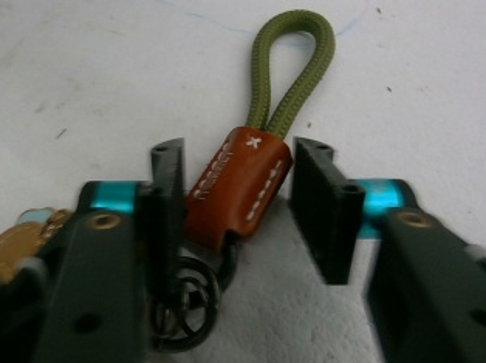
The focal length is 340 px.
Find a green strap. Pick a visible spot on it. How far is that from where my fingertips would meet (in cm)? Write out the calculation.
Where the fingertips would meet: at (237, 210), depth ≈ 11.2 cm
Green strap: at (297, 20), depth ≈ 13.7 cm
Ahead = object depth − fingertip depth = 13.7 − 11.2 = 2.5 cm
Right of the fingertips ≈ 2.7 cm
Down from the fingertips ≈ -7.6 cm
Total distance = √(ahead² + right² + down²) = √(2.5² + 2.7² + (-7.6)²) = 8.4 cm
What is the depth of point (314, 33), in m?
0.135
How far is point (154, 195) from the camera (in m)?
0.075
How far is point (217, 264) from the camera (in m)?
0.099
